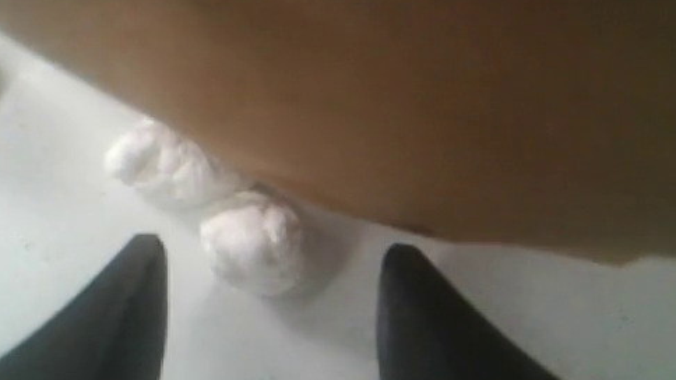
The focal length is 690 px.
Relative to where the gripper currently aims, the white crumpled scrap @ 253,242 lies 0.4 centimetres to the left and 0.2 centimetres up.
The white crumpled scrap @ 253,242 has a depth from the camera of 13.1 centimetres.
